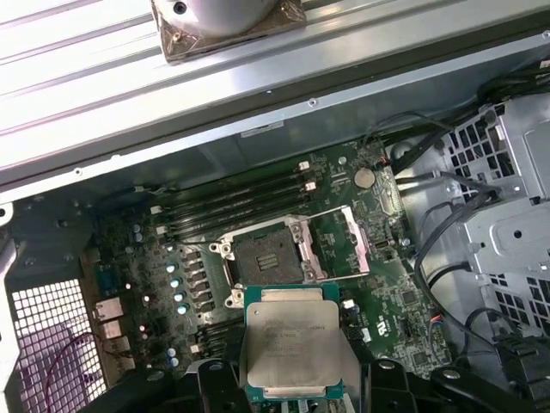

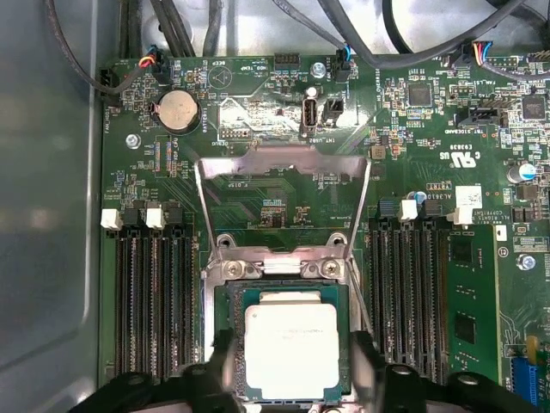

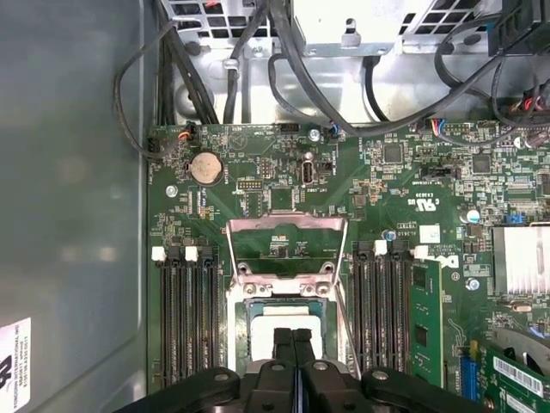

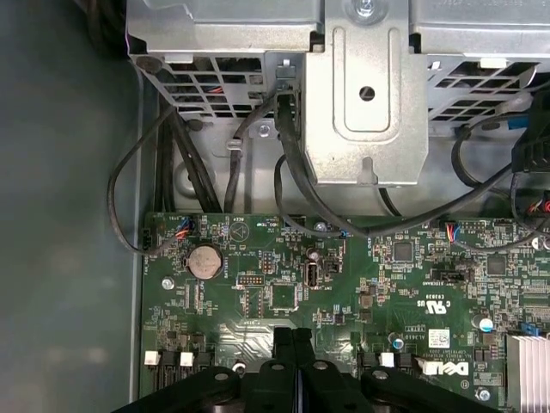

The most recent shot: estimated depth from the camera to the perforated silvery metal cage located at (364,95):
134 mm
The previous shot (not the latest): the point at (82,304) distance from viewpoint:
154 mm
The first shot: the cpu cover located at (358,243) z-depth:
323 mm
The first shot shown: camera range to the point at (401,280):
330 mm
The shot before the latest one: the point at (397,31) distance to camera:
145 mm
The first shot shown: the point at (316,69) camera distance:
364 mm
